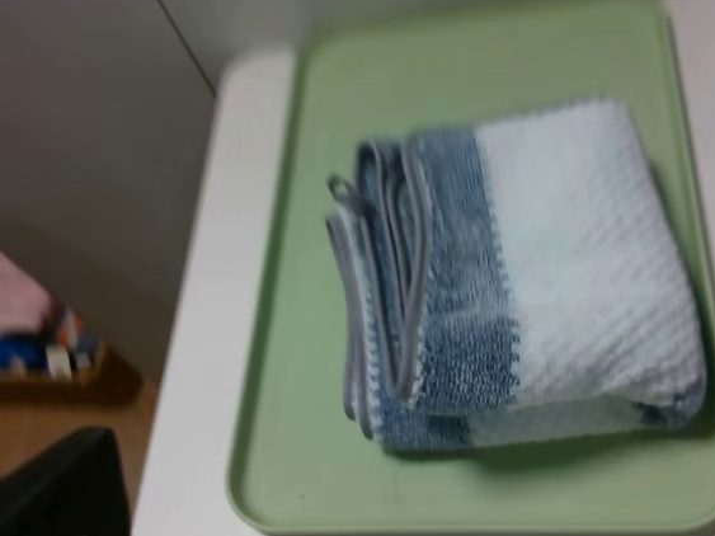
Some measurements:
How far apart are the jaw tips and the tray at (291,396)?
31.0 cm.

